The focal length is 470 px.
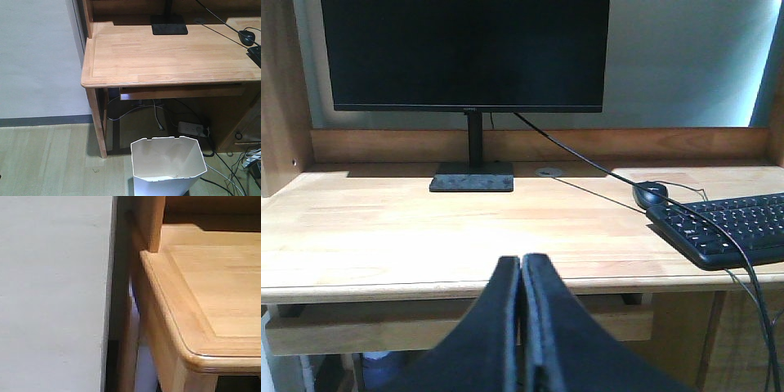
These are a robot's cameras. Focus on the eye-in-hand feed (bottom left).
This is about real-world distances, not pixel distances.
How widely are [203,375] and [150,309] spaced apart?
0.18m

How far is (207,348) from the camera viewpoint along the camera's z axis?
528 mm

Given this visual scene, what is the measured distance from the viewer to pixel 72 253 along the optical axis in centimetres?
74.4

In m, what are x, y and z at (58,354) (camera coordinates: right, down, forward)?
(-0.125, 0.106, 0.821)

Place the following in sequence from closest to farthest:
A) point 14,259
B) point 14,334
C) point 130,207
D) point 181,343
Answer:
point 181,343, point 14,259, point 14,334, point 130,207

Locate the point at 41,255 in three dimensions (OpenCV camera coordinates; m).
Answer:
(-0.138, -0.060, 0.738)

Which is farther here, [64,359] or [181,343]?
[64,359]

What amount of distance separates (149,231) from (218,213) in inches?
10.40

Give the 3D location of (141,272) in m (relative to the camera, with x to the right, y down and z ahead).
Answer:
(0.017, -0.035, 0.777)

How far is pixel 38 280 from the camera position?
75.5cm

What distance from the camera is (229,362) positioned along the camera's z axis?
0.51 m

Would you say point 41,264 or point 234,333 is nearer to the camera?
point 234,333

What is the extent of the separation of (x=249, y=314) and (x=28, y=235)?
0.34m

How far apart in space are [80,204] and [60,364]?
0.29 metres

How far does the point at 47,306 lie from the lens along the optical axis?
77.7 cm

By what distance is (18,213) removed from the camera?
705 millimetres

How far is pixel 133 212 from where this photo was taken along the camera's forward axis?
0.91 metres

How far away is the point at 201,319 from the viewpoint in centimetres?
58.9

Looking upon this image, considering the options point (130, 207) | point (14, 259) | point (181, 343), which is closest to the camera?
point (181, 343)

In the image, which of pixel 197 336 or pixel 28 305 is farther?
pixel 28 305

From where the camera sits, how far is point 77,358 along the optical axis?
830 mm

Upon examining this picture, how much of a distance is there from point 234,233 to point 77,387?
397mm

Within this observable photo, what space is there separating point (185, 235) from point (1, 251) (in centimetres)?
32.4
